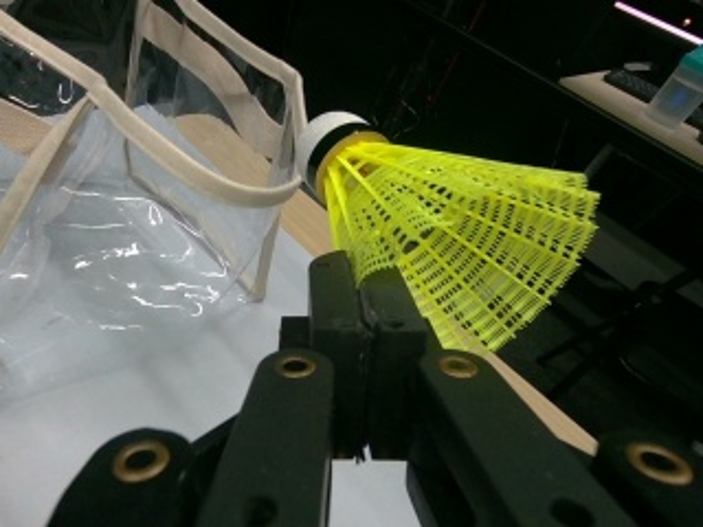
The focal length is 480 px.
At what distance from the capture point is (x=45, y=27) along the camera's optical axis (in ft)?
1.14

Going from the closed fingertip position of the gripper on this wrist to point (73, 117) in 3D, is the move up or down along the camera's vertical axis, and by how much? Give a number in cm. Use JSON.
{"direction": "up", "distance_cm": 7.7}

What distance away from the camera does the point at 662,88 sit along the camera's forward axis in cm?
103.2

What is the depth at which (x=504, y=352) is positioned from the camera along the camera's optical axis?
1.45 meters

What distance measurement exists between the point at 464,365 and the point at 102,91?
21.5 cm

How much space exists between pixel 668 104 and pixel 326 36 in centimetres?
91.4

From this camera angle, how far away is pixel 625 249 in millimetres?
1445

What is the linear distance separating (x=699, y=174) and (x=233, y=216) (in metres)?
0.78

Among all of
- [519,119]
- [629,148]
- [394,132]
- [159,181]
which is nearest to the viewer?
[159,181]

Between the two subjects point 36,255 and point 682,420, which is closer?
point 36,255

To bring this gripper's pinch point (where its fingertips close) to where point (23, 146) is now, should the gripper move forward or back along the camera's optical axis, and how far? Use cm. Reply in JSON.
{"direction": "forward", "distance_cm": 13.0}

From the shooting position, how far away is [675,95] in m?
1.02

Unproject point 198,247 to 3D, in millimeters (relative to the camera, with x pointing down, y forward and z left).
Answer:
(-15, 427, 140)

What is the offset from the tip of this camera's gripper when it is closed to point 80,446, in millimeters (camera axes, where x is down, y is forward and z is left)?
(103, 157, 160)

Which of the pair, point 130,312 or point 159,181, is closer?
point 130,312

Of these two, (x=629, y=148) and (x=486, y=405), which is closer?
(x=486, y=405)

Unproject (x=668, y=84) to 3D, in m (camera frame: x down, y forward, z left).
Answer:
(-0.362, 1.017, -0.637)

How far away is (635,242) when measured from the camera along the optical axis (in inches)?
56.98

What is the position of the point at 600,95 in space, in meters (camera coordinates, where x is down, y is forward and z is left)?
(-0.367, 1.086, -0.539)

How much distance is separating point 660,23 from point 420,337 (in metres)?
1.49

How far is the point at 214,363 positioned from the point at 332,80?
4.599 feet

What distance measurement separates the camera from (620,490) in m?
0.06

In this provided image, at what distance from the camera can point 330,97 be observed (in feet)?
5.29

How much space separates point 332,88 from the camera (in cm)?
159.4

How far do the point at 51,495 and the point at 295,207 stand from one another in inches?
13.98

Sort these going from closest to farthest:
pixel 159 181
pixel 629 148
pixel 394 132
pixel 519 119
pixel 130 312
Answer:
pixel 130 312 → pixel 159 181 → pixel 629 148 → pixel 519 119 → pixel 394 132

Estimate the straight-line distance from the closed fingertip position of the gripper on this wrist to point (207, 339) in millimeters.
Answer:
275
